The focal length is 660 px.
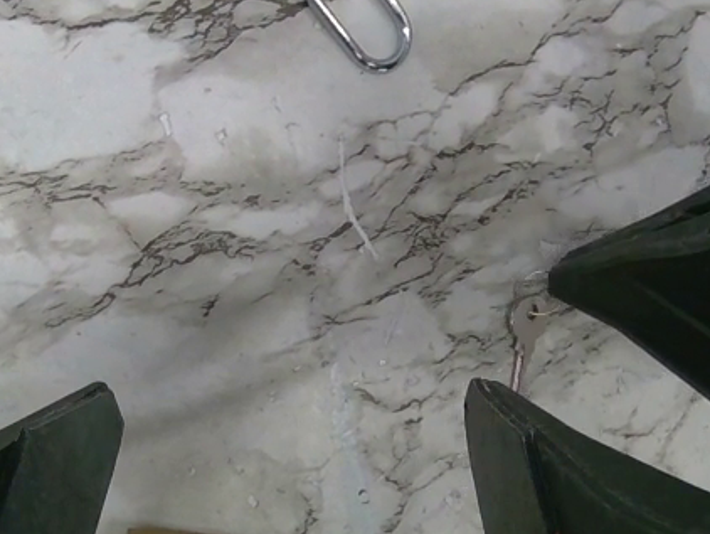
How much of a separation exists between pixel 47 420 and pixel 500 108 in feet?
0.624

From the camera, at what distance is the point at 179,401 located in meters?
0.204

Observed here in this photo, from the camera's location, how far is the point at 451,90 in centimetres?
23.6

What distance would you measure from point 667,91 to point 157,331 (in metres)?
0.219

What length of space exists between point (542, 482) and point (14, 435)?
8.4 centimetres

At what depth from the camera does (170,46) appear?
0.199m

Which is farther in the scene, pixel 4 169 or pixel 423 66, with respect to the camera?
pixel 423 66

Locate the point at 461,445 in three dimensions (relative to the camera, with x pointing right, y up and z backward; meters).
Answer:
(0.040, -0.067, -0.244)

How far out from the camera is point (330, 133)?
0.220 meters

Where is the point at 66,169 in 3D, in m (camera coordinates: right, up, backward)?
(-0.084, 0.028, -0.189)

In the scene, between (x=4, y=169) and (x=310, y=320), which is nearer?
(x=4, y=169)

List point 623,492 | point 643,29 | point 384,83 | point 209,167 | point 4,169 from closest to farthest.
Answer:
1. point 623,492
2. point 4,169
3. point 209,167
4. point 384,83
5. point 643,29

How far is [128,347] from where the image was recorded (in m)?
0.197

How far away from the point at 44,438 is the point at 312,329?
12.1cm

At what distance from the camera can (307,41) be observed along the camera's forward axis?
0.216 meters

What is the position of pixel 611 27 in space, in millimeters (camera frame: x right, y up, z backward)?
(98, 91, -262)

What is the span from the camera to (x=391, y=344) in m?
0.231

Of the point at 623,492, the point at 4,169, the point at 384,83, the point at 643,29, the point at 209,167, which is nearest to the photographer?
the point at 623,492

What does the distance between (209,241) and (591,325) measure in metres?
0.155

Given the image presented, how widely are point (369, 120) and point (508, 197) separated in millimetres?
61

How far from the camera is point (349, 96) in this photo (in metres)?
0.222

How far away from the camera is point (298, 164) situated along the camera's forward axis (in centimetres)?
21.6
